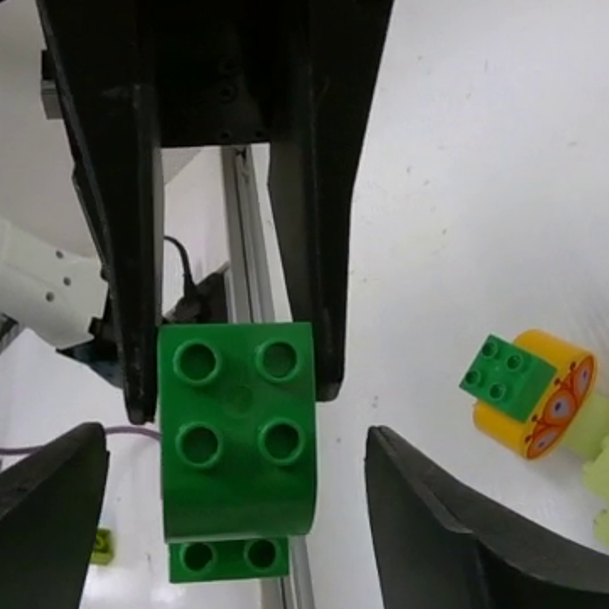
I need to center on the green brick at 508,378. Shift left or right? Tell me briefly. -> With the gripper as reference, the green brick at 508,378 sits to the right.
